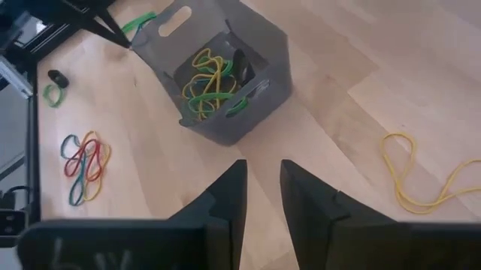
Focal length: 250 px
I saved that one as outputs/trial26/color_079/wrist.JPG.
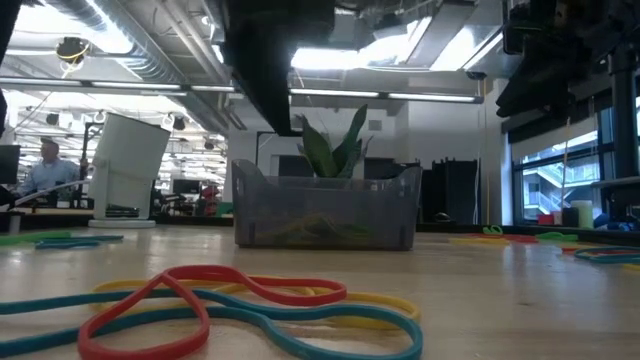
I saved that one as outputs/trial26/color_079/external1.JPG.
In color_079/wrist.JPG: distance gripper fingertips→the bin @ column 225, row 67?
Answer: 243 millimetres
